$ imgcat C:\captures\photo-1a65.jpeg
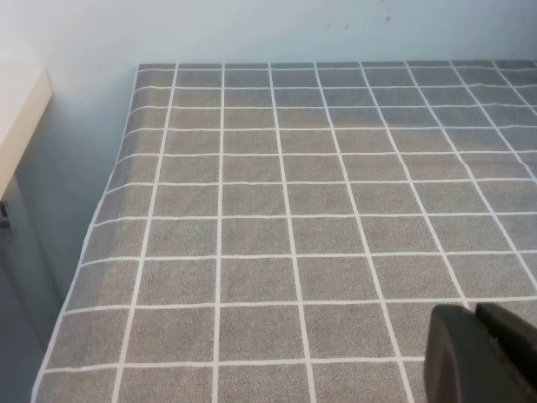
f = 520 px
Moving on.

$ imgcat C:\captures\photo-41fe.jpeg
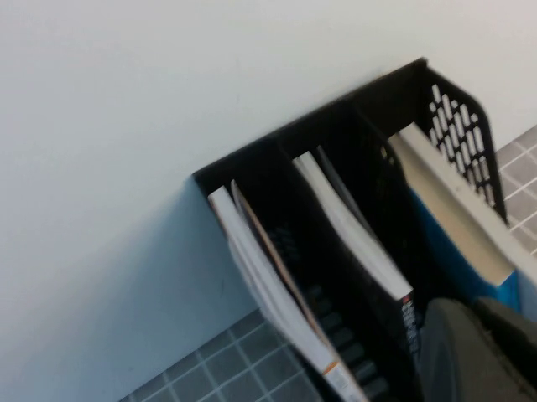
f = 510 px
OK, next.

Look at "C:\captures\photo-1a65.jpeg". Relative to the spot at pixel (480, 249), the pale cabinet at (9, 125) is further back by 4.9 in.
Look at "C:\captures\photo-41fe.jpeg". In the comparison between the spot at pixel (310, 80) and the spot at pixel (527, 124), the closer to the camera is the spot at pixel (310, 80).
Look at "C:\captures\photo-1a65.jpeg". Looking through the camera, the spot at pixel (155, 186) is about 16.2 in away.
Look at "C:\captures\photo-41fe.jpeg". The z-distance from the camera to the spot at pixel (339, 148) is 22.5 in.
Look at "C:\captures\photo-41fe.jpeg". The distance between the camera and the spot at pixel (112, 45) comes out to 15.4 in.
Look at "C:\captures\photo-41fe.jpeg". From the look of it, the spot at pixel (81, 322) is 22.1 in from the camera.
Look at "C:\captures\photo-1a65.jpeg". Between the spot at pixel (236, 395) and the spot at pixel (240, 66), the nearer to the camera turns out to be the spot at pixel (236, 395).
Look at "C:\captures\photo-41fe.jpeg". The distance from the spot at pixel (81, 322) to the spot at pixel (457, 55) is 20.4 in.
